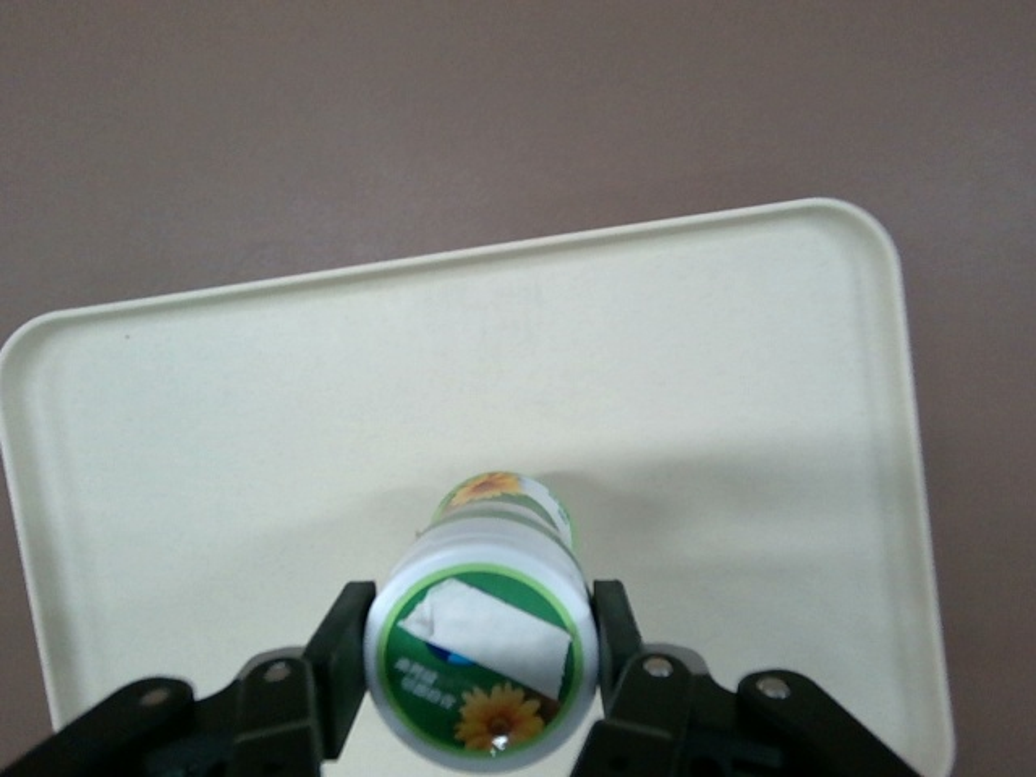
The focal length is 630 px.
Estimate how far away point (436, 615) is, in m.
0.13
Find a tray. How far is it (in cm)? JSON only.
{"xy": [224, 454], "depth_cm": 27.4}
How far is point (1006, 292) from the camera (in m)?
0.27
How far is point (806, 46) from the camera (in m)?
0.26
